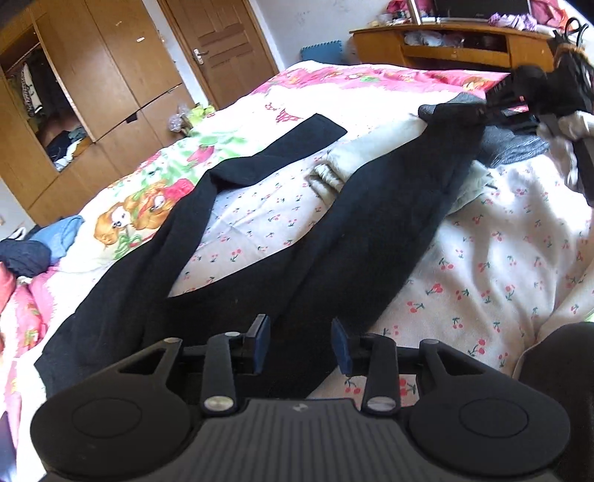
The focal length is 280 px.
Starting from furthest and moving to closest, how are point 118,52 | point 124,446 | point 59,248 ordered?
point 118,52 → point 59,248 → point 124,446

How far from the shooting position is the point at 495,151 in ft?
0.962

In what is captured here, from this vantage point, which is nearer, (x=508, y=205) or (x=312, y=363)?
(x=312, y=363)

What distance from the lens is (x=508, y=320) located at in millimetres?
190

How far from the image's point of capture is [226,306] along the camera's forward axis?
0.300m

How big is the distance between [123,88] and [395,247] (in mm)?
2267

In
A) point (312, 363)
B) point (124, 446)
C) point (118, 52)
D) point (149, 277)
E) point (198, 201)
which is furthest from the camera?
point (118, 52)

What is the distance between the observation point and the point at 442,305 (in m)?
0.226

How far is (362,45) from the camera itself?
1.313m

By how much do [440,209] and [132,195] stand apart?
76.2cm

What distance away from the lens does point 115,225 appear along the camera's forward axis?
62.9cm

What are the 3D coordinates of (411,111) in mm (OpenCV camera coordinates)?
(245, -316, 503)

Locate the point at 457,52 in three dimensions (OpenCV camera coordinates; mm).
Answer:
(736, -951, 848)

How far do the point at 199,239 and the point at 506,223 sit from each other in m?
0.421

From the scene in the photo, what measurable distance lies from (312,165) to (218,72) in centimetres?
270.5

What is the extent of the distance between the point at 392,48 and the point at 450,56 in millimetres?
393

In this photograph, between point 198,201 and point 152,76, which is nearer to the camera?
point 198,201

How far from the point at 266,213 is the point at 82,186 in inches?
84.17

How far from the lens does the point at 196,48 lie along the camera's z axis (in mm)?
2049

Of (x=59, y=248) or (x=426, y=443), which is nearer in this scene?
(x=426, y=443)

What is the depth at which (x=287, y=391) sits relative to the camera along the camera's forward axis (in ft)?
0.714

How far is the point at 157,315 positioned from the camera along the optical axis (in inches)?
12.33

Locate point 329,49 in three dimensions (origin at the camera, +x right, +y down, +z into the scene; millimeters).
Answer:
(278, -1878, 1960)
